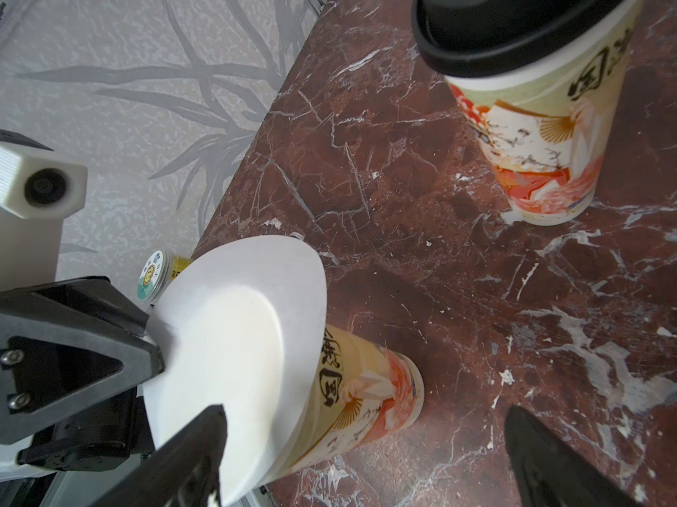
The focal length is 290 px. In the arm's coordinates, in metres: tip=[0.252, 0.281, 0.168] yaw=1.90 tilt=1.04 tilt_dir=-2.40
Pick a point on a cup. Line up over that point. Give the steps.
Cup: pixel (531, 60)
Where the gripper would land: (486, 410)
Gap right in the picture ≈ 0.073 m
Gap up in the picture ≈ 0.106 m
Picture right, in the arm's axes = (cos(yaw), sin(yaw)) = (cos(1.90), sin(1.90)) = (-0.323, 0.946)
Picture up, in the arm's axes = (-sin(yaw), cos(yaw)) = (-0.946, -0.323)
Move = gap right × picture right + gap up × picture up = 0.073 × (-0.323, 0.946) + 0.106 × (-0.946, -0.323) = (-0.124, 0.035) m
New position = tip + move = (0.252, 0.281) + (-0.124, 0.035) = (0.128, 0.316) m
Length of the move = √((-0.124)² + 0.035²) = 0.129 m
Lined up already (within 0.02 m)? 0.129 ≥ 0.02, so no
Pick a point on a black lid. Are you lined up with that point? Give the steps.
Black lid: pixel (477, 37)
Where the gripper would land: (486, 410)
Gap right in the picture ≈ 0.060 m, ignoring height (the point only appears left of the landing spot because of the viewpoint)
Gap up in the picture ≈ 0.119 m
Picture right, in the arm's axes = (cos(yaw), sin(yaw)) = (cos(1.90), sin(1.90)) = (-0.323, 0.946)
Picture up, in the arm's axes = (-sin(yaw), cos(yaw)) = (-0.946, -0.323)
Move = gap right × picture right + gap up × picture up = 0.060 × (-0.323, 0.946) + 0.119 × (-0.946, -0.323) = (-0.132, 0.018) m
New position = tip + move = (0.252, 0.281) + (-0.132, 0.018) = (0.120, 0.299) m
Length of the move = √((-0.132)² + 0.018²) = 0.133 m
Lined up (within 0.02 m)? 0.133 ≥ 0.02, so no
